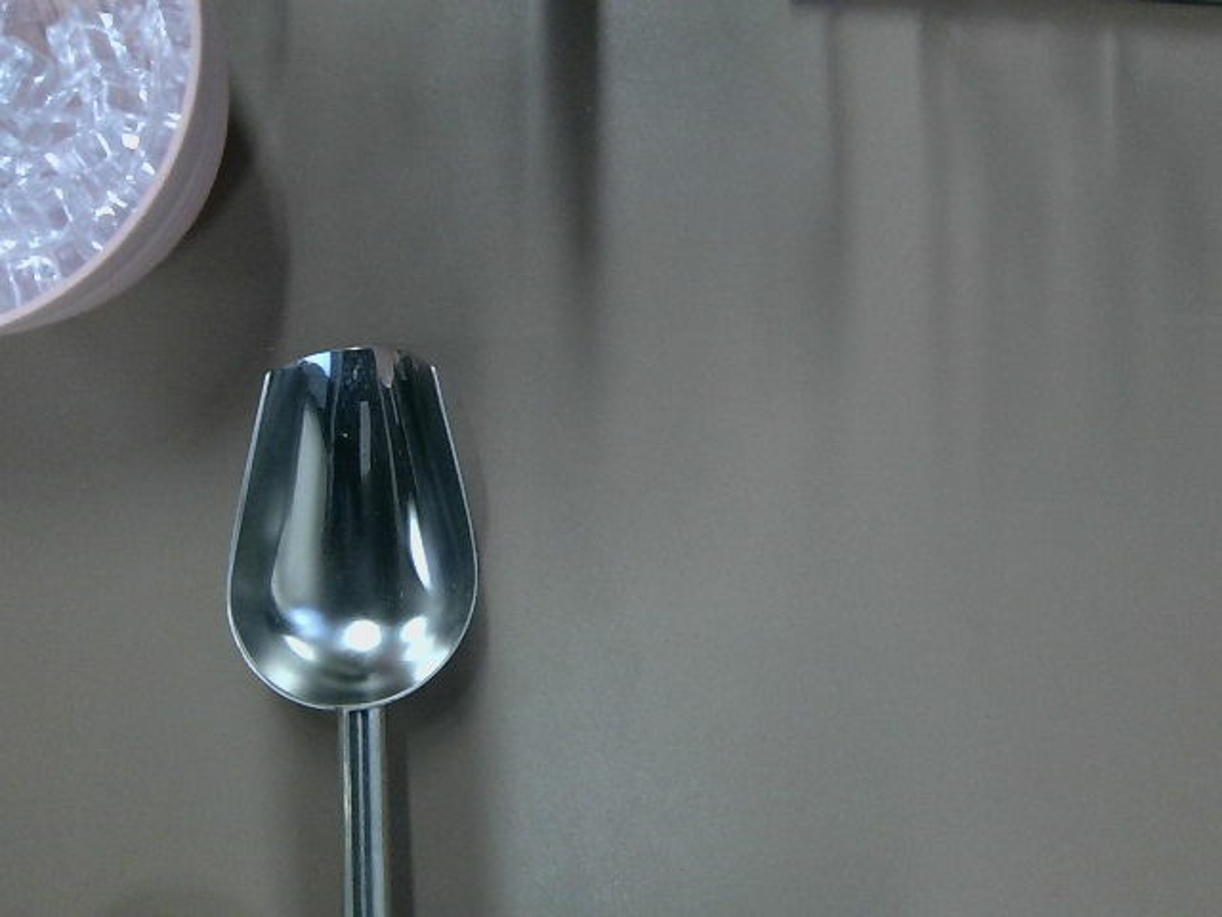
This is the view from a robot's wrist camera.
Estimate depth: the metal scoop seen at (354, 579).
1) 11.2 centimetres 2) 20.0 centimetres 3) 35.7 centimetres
3)
